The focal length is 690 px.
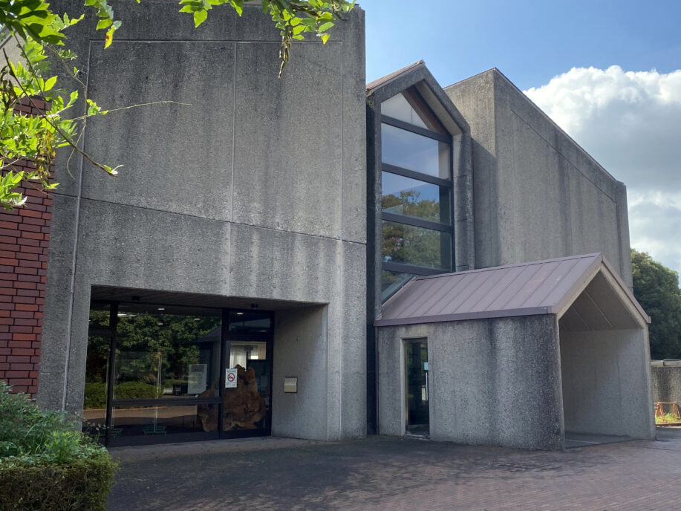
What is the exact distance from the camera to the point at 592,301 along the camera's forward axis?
1466cm

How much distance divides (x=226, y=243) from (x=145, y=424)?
3966mm

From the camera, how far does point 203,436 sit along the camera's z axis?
47.1ft

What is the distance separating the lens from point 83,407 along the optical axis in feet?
38.1

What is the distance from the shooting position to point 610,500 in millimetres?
7760

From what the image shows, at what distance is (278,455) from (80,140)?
6127 mm

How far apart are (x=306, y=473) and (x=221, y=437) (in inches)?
195

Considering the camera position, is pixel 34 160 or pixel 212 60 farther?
pixel 212 60

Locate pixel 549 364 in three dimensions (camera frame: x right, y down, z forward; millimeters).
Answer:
(3650, 1901, 11879)

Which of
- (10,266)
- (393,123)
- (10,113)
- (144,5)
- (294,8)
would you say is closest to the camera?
(294,8)

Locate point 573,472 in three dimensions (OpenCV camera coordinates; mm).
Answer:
(3370, 3137, 9803)

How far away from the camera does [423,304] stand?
14901 millimetres

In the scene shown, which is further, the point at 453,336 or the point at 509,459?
the point at 453,336

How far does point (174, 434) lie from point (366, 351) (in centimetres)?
425

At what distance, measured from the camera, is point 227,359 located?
14.9 meters

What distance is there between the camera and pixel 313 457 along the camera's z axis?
38.7 ft

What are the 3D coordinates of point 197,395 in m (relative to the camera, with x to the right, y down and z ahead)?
(-2.93, 2.88, 14.40)

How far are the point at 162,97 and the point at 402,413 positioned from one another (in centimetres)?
791

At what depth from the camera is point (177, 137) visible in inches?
494

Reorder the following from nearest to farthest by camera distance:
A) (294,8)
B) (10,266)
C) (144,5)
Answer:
(294,8)
(10,266)
(144,5)

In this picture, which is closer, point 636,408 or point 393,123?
point 636,408

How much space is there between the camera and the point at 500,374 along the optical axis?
12.6 metres

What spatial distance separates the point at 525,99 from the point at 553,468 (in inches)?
501
